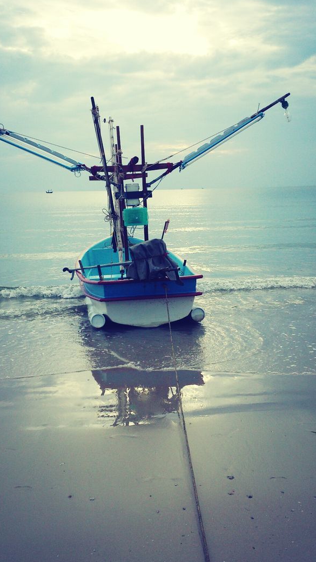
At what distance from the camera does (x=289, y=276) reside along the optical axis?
720 inches

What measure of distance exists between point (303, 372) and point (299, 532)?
3.75m

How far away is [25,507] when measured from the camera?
358 centimetres

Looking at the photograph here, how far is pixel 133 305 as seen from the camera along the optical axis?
919cm

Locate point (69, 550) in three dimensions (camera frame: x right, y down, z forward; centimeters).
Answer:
(-72, 218, 310)

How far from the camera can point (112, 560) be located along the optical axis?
3.00m

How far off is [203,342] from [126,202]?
13.4ft

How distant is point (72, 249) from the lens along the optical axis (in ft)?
90.7

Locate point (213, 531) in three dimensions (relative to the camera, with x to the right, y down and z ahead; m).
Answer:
(0.47, 2.12, 3.28)

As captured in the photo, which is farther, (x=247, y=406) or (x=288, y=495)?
(x=247, y=406)

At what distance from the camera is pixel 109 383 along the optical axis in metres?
6.55

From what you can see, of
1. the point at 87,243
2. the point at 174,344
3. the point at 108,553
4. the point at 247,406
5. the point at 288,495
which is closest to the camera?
the point at 108,553

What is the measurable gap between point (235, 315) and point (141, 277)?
358 centimetres

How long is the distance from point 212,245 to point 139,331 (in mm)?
19986

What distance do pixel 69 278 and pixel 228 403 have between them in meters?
14.3

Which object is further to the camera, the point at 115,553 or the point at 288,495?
the point at 288,495

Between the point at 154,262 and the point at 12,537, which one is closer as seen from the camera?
the point at 12,537

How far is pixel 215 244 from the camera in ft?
95.2

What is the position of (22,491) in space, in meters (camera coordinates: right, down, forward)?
(-1.33, 2.08, 3.80)

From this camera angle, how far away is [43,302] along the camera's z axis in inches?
524

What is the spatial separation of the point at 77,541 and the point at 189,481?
125cm

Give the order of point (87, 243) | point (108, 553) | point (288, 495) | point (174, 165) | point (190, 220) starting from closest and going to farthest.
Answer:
point (108, 553)
point (288, 495)
point (174, 165)
point (87, 243)
point (190, 220)

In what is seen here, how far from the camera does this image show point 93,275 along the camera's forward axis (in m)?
12.2
